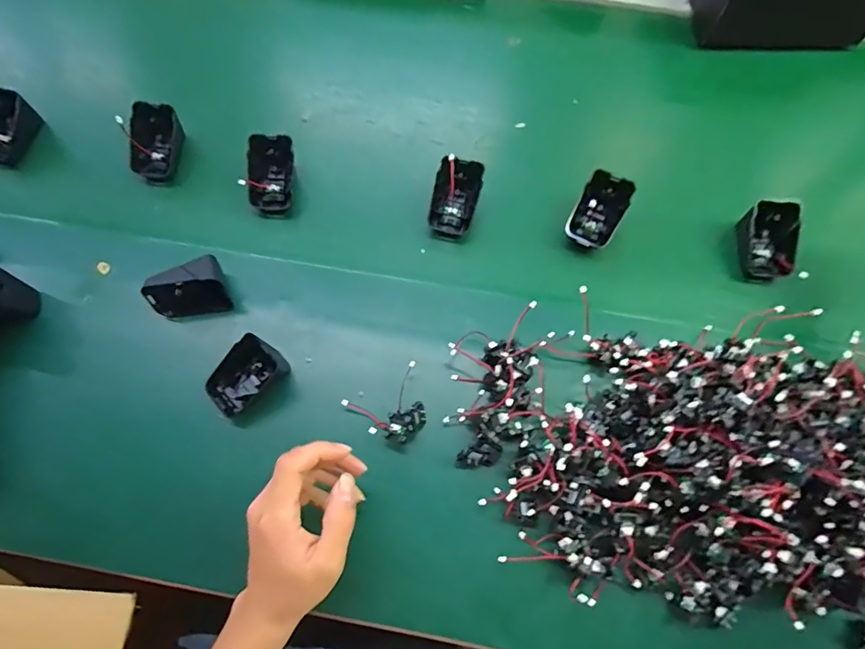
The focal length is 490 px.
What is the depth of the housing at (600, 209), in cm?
46.4
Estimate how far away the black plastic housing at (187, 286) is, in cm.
44.5
